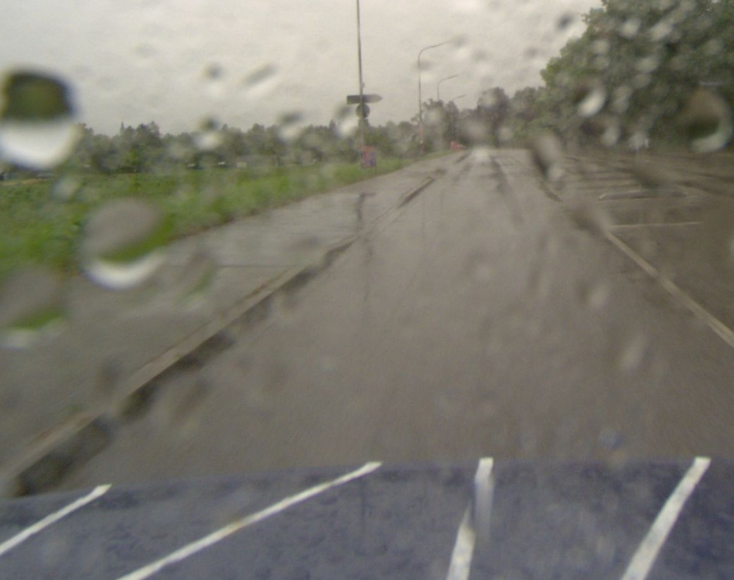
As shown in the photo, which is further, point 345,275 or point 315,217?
point 315,217

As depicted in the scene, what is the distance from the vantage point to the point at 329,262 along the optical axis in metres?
8.80

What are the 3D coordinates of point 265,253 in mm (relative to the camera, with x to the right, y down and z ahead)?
(-1347, -576, 9589)

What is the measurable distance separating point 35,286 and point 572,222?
26.9ft

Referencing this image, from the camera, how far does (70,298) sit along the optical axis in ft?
24.1

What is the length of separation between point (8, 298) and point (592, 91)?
59519mm

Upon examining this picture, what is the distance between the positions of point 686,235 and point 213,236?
7605mm

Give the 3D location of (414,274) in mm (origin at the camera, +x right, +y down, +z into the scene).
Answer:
(625, -191, 7927)

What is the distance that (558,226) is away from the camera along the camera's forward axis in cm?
1099

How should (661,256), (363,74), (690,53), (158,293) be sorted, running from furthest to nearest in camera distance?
1. (690,53)
2. (363,74)
3. (661,256)
4. (158,293)

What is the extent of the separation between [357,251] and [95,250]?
343 centimetres

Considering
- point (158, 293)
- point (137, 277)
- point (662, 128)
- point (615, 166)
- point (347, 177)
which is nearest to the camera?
point (158, 293)

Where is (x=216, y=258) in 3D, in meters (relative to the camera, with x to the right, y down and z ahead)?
(-1.92, -0.48, 9.23)

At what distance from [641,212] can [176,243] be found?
8.48 m

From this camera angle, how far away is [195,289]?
7620 millimetres

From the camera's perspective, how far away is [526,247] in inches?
360

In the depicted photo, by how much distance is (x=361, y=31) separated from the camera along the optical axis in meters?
24.1

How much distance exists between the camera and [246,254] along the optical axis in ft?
31.3

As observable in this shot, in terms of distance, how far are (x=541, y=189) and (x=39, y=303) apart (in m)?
13.7

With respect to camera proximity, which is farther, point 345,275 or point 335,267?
point 335,267

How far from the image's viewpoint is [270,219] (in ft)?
45.1

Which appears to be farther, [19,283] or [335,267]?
[335,267]

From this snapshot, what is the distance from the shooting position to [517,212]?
43.3ft
